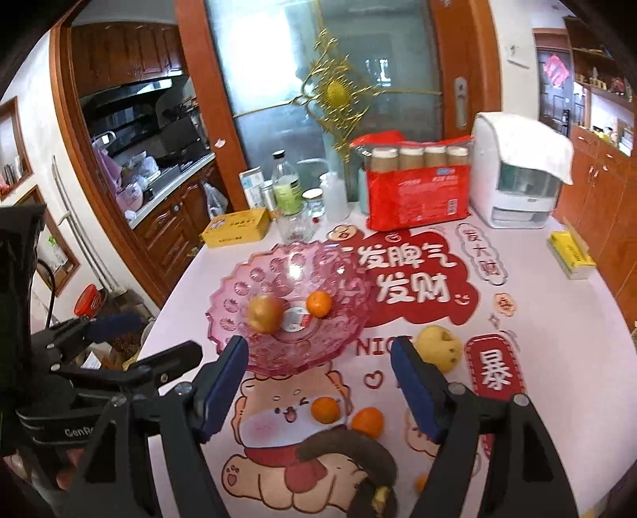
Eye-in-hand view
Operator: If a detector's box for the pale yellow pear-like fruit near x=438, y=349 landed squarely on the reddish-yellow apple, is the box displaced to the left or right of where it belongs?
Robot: left
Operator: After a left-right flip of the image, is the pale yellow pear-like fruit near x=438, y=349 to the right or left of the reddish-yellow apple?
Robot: left
